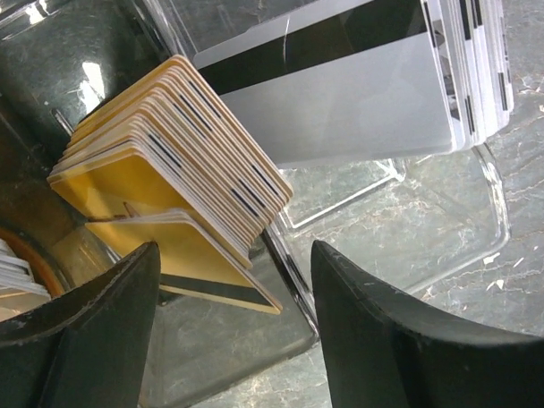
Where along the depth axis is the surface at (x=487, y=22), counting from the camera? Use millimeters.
112 millimeters

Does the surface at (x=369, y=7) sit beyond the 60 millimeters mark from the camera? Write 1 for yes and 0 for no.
1

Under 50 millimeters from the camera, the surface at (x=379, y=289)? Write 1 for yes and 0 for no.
0

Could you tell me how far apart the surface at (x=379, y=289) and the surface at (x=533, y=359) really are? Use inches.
2.2 inches

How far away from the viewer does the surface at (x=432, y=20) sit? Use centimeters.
10.8 centimeters

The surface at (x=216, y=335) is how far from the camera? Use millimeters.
227 millimeters

